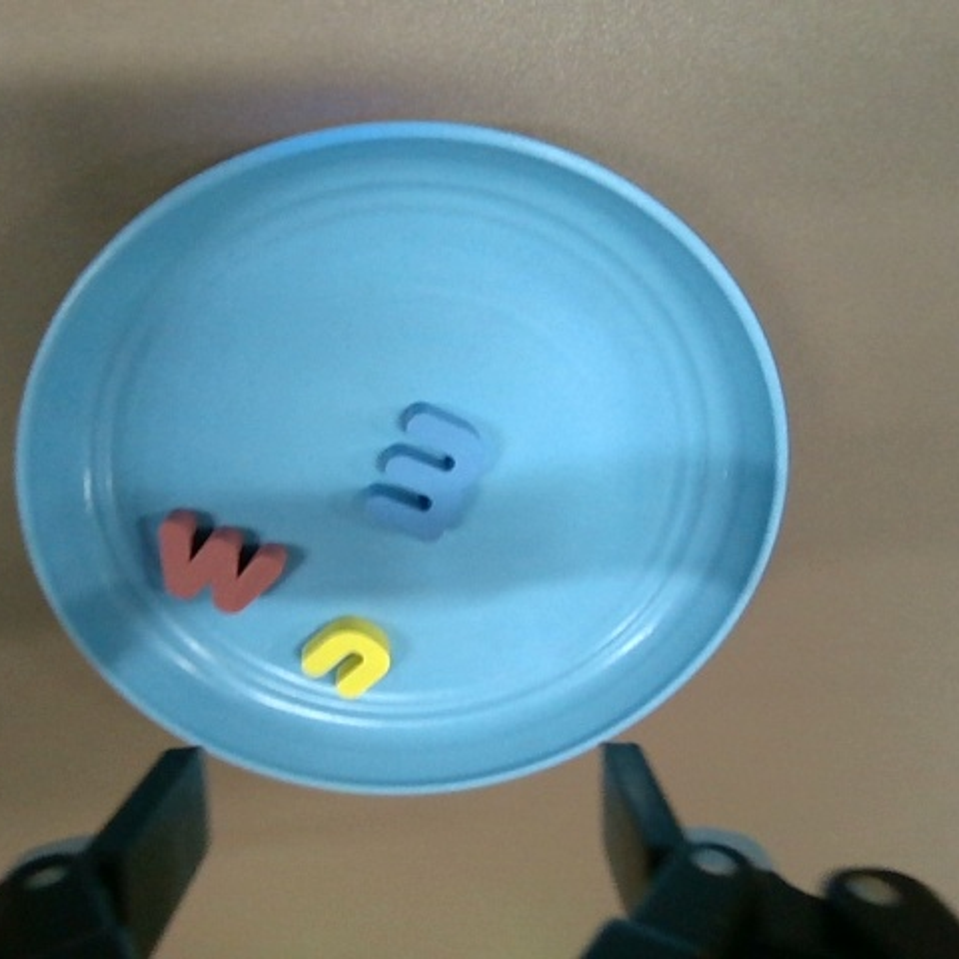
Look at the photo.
Question: How far is the fingertip position from the blue plate at (x=346, y=288)? In centimetres, please. Round it. Leave out the unit.
Answer: 11

